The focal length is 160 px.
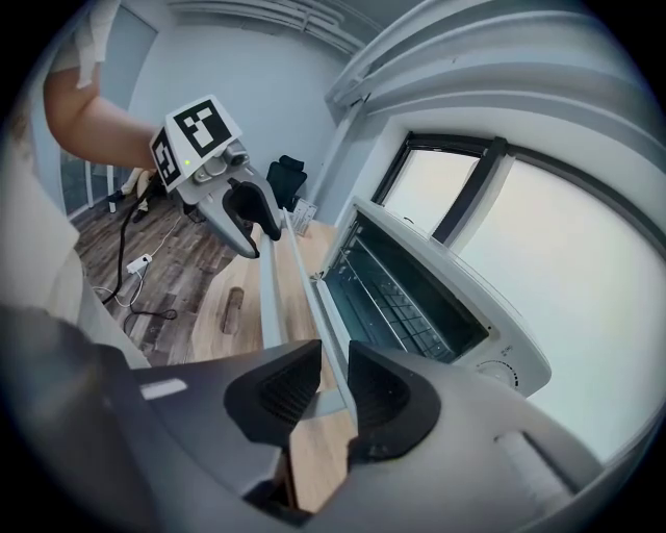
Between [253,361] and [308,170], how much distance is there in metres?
2.459

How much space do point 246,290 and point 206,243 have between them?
1543 mm

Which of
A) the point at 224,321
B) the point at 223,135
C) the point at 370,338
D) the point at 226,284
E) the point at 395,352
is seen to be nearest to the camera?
the point at 395,352

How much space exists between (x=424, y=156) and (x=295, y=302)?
1.598m

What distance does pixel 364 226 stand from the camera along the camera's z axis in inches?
14.60

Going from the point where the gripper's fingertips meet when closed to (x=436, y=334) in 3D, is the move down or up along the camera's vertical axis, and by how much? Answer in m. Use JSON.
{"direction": "down", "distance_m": 0.048}

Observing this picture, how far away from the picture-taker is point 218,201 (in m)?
0.152

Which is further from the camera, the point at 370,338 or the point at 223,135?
the point at 370,338

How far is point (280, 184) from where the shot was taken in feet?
6.112

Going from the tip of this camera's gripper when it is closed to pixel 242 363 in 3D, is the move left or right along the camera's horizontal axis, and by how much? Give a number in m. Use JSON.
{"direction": "left", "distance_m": 0.037}

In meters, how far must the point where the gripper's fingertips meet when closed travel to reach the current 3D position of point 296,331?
0.233

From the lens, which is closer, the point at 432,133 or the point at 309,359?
the point at 309,359

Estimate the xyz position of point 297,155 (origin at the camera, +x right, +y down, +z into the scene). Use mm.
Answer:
(-540, -1514, 1891)

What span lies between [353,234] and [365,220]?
46 mm

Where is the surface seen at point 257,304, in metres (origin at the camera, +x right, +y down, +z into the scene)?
(-0.172, 0.087, 0.318)

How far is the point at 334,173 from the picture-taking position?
193.4 cm

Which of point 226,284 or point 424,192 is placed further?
point 424,192

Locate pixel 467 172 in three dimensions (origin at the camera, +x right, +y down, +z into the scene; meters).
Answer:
(0.908, -0.639, 0.800)

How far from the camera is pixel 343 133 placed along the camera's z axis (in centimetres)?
161.2

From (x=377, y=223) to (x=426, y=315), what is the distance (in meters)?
0.180

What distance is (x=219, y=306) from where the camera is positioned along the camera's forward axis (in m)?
0.268

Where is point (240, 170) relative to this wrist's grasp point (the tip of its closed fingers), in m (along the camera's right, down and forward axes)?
(-0.121, -0.180, 0.067)

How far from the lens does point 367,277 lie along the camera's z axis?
0.515m

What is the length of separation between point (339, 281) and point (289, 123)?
230.7 cm

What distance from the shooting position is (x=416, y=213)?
3.928 ft

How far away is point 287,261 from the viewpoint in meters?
0.494

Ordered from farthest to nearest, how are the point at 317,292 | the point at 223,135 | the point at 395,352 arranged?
1. the point at 317,292
2. the point at 223,135
3. the point at 395,352
